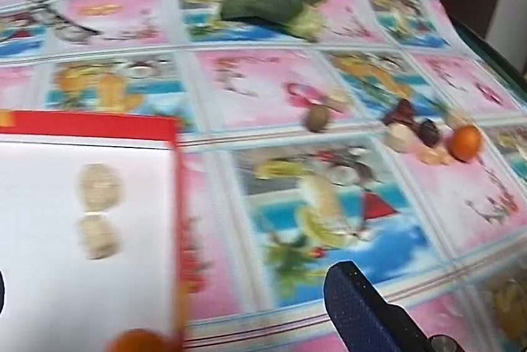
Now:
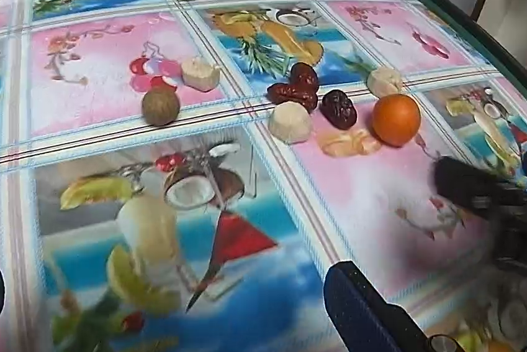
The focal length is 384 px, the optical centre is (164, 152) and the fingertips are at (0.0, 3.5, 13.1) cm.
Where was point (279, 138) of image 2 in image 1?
[392, 148]
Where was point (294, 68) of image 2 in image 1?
[400, 102]
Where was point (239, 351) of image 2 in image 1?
[384, 273]
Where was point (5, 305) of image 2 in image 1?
[226, 240]
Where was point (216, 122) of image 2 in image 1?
[351, 133]
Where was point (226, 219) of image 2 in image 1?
[367, 194]
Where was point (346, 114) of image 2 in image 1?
[433, 137]
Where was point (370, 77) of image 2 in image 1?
[447, 114]
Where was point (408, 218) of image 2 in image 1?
[474, 207]
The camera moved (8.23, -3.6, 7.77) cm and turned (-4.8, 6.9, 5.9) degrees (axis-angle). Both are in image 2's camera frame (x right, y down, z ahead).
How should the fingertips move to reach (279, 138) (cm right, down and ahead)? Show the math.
Match in image 1: (392, 148)
Lens distortion: too large to triangulate
Estimated depth ≈ 20.7 cm
Right of the camera ≈ 6.4 cm
Down from the camera ≈ -0.8 cm
Offset = (right, down, depth) - fingertips = (6.4, -0.8, 20.7) - (0.0, 3.5, 13.1) = (6.4, -4.3, 7.6) cm
Is that point where the fingertips would close? no
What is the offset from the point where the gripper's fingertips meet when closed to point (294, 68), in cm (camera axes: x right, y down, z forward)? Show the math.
Match in image 1: (400, 102)
Lens distortion: too large to triangulate
Estimated depth ≈ 23.4 cm
Right of the camera ≈ 8.4 cm
Down from the camera ≈ -5.4 cm
Offset = (right, down, depth) - fingertips = (8.4, -5.4, 23.4) - (0.0, 3.5, 13.1) = (8.4, -8.9, 10.3) cm
Is that point where the fingertips would close? no
